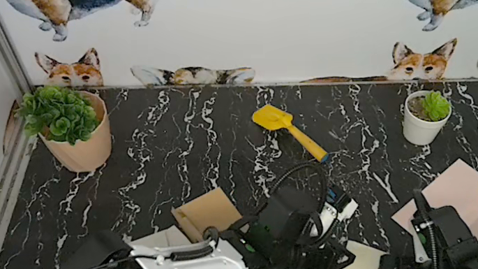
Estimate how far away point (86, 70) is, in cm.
124.4
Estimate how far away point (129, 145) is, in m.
1.137
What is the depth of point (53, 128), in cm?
94.6
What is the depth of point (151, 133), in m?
1.157
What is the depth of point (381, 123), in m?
1.164
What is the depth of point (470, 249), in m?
0.706
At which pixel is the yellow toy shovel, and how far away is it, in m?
(271, 118), 1.156 m
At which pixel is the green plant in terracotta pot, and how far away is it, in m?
(75, 128), 0.962 m
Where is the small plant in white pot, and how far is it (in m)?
(426, 112), 1.060 m
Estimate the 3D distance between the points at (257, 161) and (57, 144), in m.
0.397
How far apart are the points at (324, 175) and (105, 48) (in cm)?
57.8
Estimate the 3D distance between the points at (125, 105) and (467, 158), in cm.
76.8
